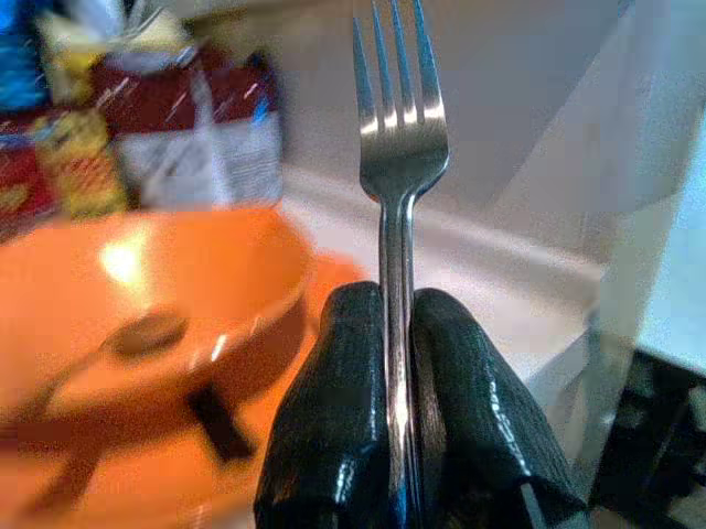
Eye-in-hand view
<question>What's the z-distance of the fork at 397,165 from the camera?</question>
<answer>12.1 cm</answer>
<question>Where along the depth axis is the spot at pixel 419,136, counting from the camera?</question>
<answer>12.4 cm</answer>
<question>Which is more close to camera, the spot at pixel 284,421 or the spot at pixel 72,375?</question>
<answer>the spot at pixel 284,421</answer>
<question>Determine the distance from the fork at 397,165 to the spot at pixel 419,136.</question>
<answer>1.1 cm</answer>
